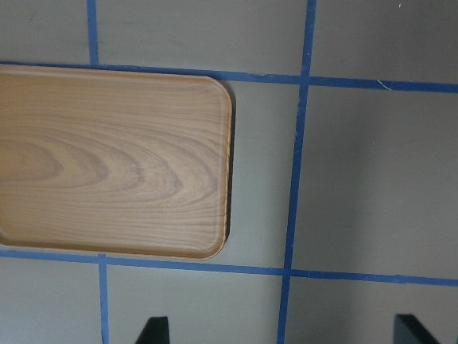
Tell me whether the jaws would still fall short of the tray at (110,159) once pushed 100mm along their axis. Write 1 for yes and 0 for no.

1

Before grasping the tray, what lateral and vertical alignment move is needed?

Left by 185mm; up by 64mm

